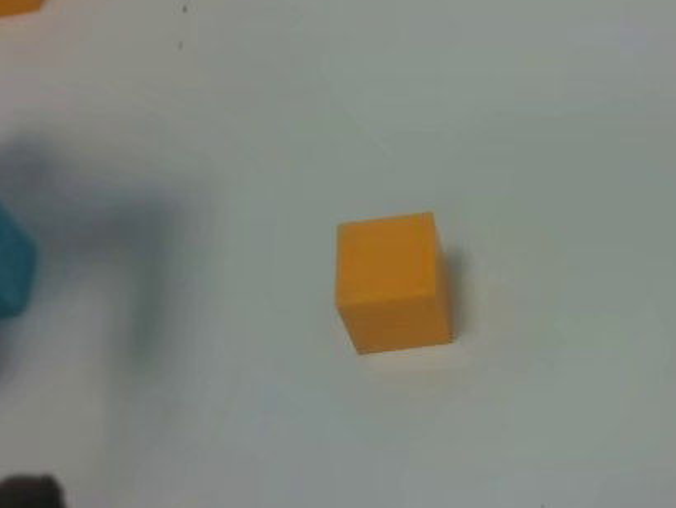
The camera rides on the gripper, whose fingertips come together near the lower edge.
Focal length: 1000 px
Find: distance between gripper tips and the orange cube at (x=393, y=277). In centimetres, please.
21.4 centimetres.
